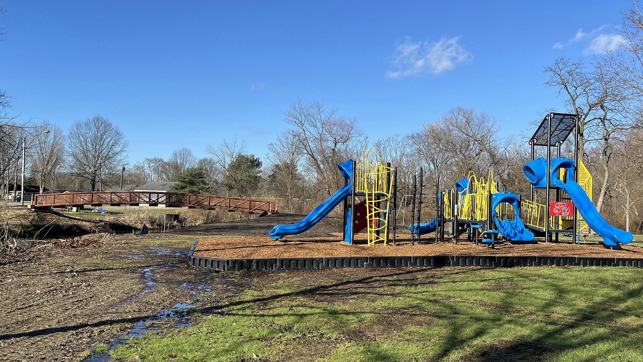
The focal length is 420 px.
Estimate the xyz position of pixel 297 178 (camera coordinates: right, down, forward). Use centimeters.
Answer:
(-244, -26, 4238)

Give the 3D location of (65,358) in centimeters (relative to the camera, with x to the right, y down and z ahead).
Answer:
(-270, 187, 439)

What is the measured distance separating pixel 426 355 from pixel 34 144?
176ft

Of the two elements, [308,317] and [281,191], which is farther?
[281,191]

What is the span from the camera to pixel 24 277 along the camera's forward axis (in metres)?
8.88

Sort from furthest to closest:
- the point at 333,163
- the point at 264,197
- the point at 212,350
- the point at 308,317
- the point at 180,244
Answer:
the point at 264,197 > the point at 333,163 > the point at 180,244 > the point at 308,317 > the point at 212,350

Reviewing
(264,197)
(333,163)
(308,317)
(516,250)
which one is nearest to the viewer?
(308,317)

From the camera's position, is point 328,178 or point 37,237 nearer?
point 37,237

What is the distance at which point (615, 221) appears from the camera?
29.1 metres

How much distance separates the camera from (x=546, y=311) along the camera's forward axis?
20.2 ft

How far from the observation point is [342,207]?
3538cm

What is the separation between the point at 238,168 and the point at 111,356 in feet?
139

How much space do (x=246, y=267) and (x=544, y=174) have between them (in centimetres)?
1159

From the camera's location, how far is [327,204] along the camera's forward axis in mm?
13391

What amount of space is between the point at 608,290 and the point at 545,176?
8505mm

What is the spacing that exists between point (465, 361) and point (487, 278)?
16.9ft

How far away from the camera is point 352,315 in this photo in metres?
5.96

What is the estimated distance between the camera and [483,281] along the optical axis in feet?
28.0

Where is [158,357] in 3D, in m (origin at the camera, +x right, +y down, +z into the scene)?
(-1.72, 1.86, 4.39)

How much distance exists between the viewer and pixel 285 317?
5867mm

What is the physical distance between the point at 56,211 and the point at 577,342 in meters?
35.6

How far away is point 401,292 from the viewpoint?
24.7ft

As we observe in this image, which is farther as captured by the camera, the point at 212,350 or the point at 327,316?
the point at 327,316
